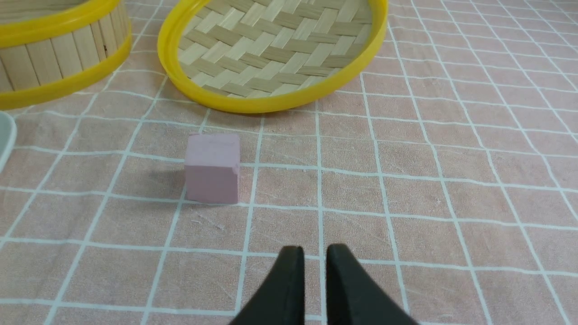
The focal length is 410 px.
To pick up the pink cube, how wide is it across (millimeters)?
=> Close to 34 mm.
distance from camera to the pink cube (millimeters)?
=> It's about 271 mm away.
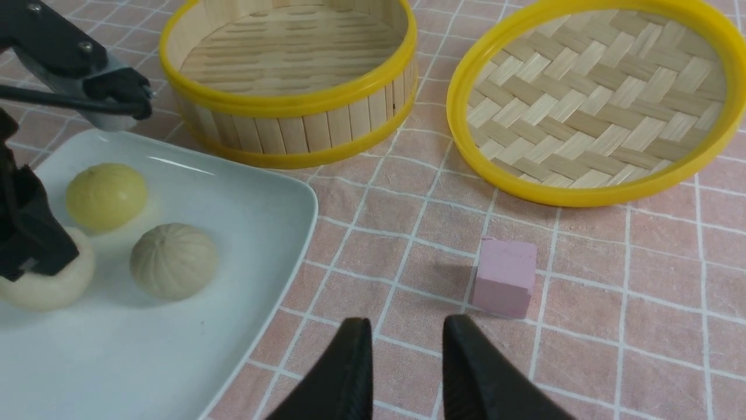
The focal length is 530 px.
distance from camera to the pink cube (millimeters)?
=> It's about 322 mm away.
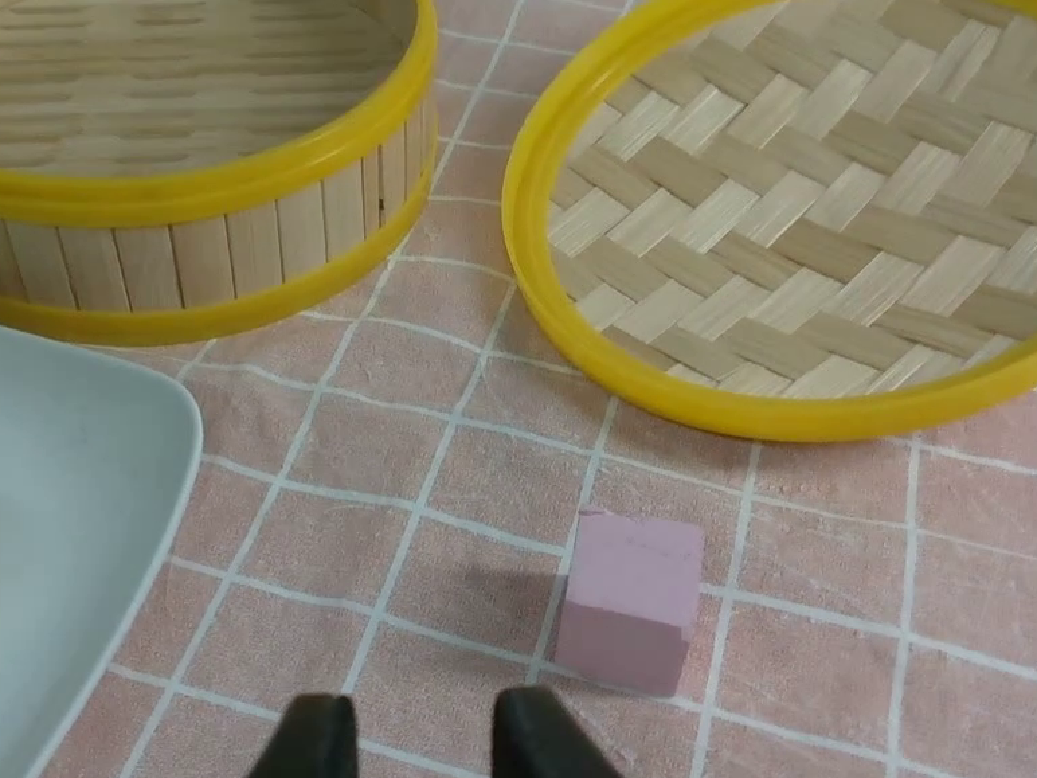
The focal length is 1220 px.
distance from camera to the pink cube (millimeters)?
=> It's about 317 mm away.
